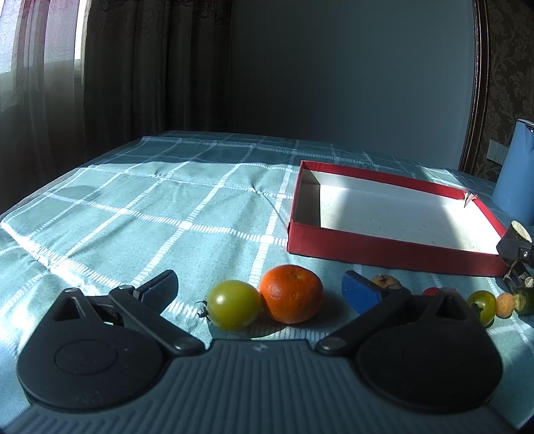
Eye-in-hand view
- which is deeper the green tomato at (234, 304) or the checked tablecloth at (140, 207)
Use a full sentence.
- Between the green tomato at (234, 304) and the checked tablecloth at (140, 207), the object deeper in the scene is the checked tablecloth.
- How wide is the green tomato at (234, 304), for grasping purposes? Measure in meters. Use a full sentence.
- Side to side, the width of the green tomato at (234, 304) is about 0.034 meters.
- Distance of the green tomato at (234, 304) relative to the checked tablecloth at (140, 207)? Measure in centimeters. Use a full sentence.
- A straight line from the checked tablecloth at (140, 207) to the green tomato at (234, 304) would be 20.3 centimeters long.
